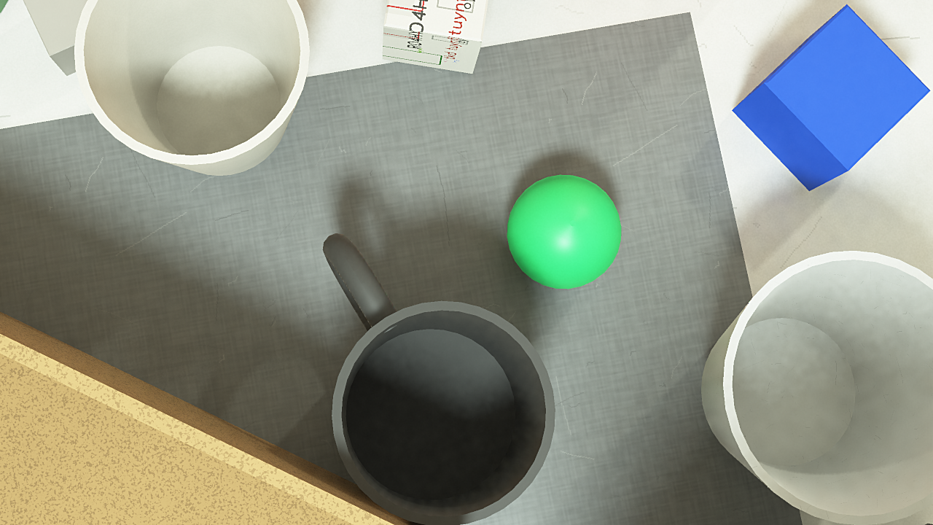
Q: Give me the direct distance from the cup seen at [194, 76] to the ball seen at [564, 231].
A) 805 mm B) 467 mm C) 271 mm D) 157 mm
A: D
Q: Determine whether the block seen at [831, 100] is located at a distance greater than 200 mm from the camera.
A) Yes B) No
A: A
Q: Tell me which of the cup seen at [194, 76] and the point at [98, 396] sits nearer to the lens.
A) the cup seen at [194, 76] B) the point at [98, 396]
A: B
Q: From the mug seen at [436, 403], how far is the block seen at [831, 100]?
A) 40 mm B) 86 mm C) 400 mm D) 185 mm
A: D
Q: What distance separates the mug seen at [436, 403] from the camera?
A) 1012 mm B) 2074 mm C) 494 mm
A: C
